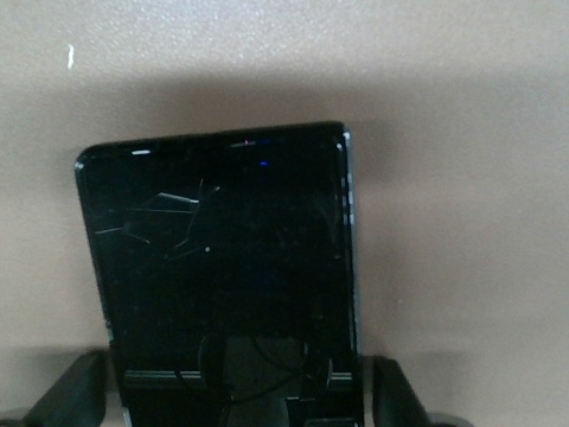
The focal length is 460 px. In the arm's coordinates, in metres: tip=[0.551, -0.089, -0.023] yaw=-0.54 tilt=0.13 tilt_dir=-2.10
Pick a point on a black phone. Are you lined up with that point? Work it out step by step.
Black phone: pixel (222, 260)
Where the gripper would land: (243, 369)
Error right in the image: about -0.002 m
Error up in the image: about 0.054 m
Image right, in the arm's axes = (cos(yaw), sin(yaw)) = (cos(-0.54), sin(-0.54)) = (0.858, -0.514)
Image up, in the arm's axes = (-sin(yaw), cos(yaw)) = (0.514, 0.858)
Move = error right * image right + error up * image up = -0.002 * (0.858, -0.514) + 0.054 * (0.514, 0.858) = (0.026, 0.047) m
New position = tip + move = (0.551, -0.089) + (0.026, 0.047) = (0.577, -0.042) m
Distance to move = sqrt(0.026^2 + 0.047^2) = 0.054 m
Lined up (within 0.02 m)? 0.054 >= 0.02, so no
